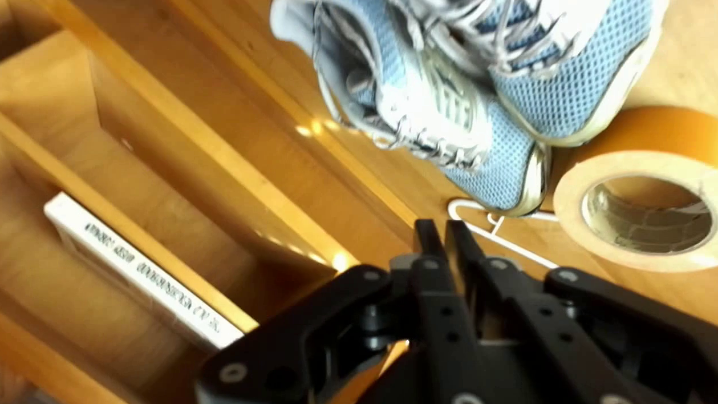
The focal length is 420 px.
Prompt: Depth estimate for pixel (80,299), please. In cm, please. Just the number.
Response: 38.4

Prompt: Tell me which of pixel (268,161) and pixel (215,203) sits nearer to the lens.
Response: pixel (215,203)

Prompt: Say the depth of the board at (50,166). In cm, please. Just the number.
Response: 28.0

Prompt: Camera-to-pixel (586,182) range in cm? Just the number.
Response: 29.7

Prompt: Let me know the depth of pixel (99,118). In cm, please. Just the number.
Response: 41.2

